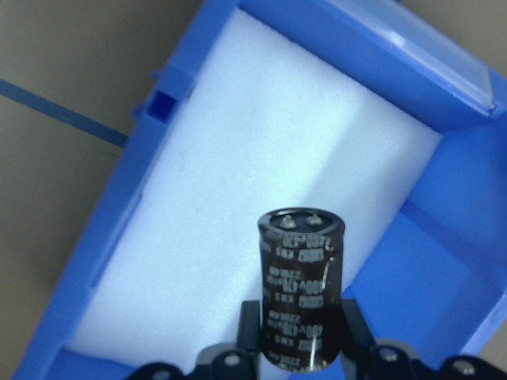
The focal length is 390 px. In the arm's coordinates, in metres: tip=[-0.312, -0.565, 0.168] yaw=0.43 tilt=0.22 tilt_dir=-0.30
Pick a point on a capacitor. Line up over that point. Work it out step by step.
Capacitor: pixel (300, 287)
Where the gripper would land: (298, 322)
Gap right in the image ≈ -0.005 m
Gap up in the image ≈ 0.028 m
Image right, in the arm's axes = (cos(yaw), sin(yaw)) = (cos(0.43), sin(0.43)) = (0.909, 0.417)
Image up, in the arm's axes = (-sin(yaw), cos(yaw)) = (-0.417, 0.909)
Move = gap right × image right + gap up × image up = -0.005 × (0.909, 0.417) + 0.028 × (-0.417, 0.909) = (-0.016, 0.023) m
Target = tip + move = (-0.312, -0.565) + (-0.016, 0.023) = (-0.328, -0.542) m
Distance to move = √((-0.016)² + 0.023²) = 0.028 m
Already lined up (within 0.02 m)? 0.028 ≥ 0.02, so no
